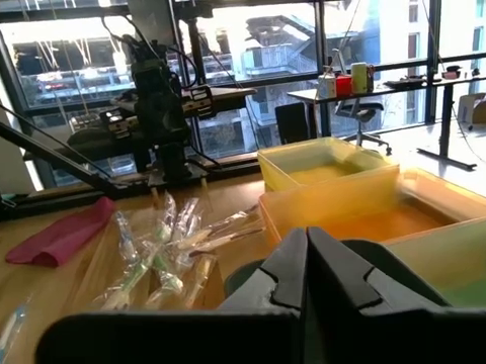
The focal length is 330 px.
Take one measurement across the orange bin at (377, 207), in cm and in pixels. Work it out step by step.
Physical size ≈ 27.6 cm
Opposite edges: (264, 221), (482, 196)
Size in the image = sqrt((482 - 264)^2 + (221 - 196)^2) = 219 px
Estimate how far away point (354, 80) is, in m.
2.507
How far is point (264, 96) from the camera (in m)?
3.711
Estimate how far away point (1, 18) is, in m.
2.792
